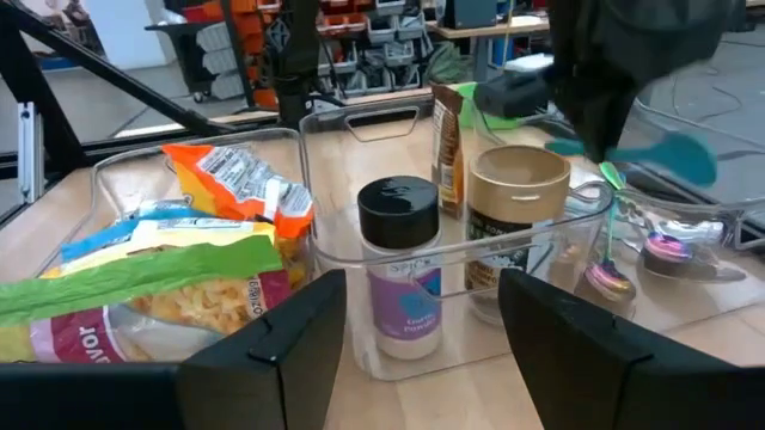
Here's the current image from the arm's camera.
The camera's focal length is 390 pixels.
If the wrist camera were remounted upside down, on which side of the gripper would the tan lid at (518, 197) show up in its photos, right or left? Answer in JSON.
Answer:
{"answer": "left"}
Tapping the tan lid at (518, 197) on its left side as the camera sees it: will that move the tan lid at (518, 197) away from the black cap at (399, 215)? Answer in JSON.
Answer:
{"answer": "yes"}
